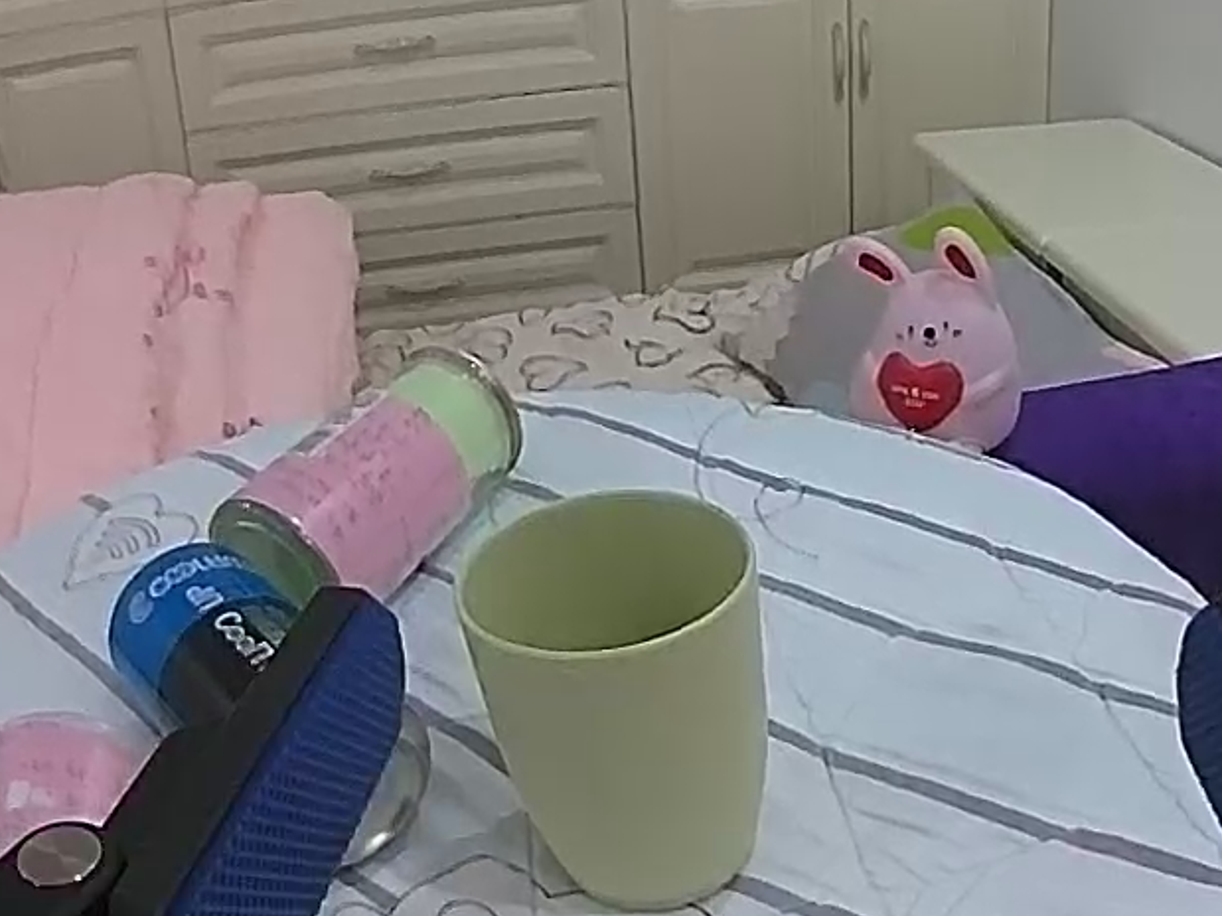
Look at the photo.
Tell me the width of the pale green cup in the real world. A rough figure will do. Answer: Approx. 7 cm
